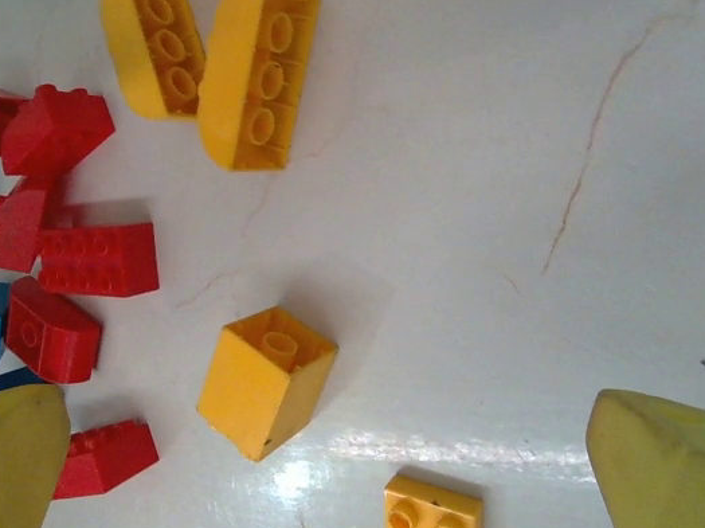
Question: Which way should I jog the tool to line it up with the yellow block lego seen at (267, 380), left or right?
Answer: left

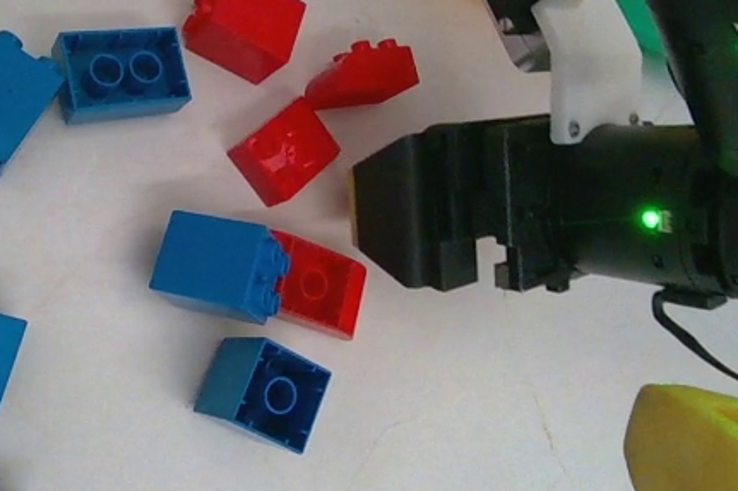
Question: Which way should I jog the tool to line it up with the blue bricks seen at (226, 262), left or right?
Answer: left

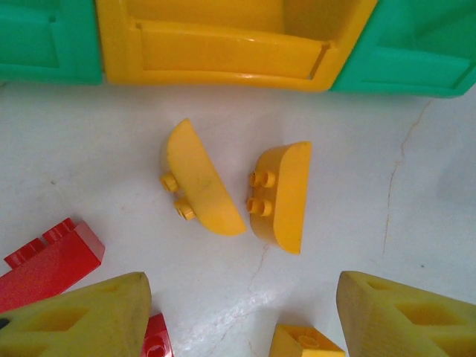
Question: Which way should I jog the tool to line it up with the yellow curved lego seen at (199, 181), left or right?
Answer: left

